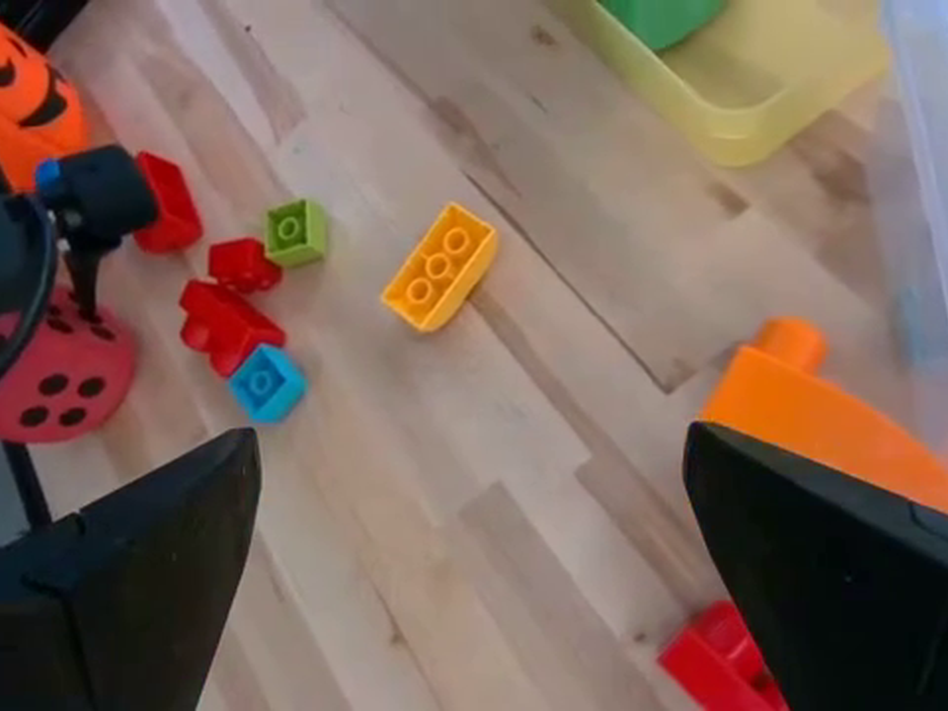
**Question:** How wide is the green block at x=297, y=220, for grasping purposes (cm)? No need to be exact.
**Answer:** 4 centimetres

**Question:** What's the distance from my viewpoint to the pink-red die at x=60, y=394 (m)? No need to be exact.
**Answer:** 0.39 metres

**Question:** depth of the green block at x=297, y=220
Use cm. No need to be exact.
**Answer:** 39 centimetres

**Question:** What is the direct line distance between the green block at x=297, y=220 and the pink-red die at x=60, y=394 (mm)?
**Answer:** 182 millimetres

